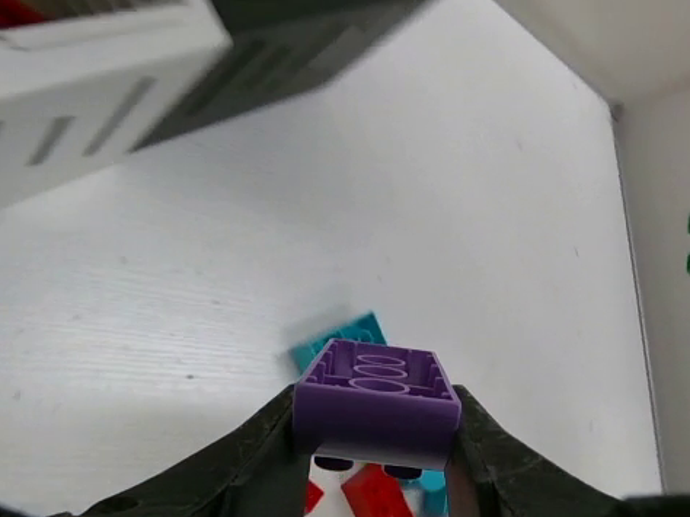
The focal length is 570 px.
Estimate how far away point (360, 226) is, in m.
0.441
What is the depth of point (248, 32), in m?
0.241
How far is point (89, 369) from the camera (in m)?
0.288
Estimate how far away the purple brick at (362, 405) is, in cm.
11.2
